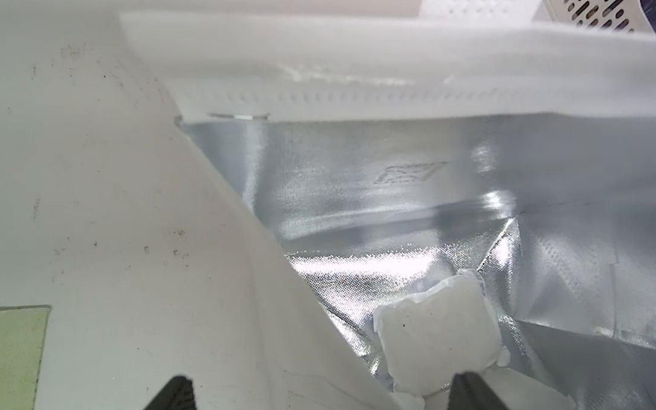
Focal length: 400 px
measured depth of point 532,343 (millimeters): 330
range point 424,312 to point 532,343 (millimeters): 97
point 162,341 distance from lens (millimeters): 305
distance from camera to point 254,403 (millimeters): 305
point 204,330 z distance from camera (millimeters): 312
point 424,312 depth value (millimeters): 306
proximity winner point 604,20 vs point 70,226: point 70,226
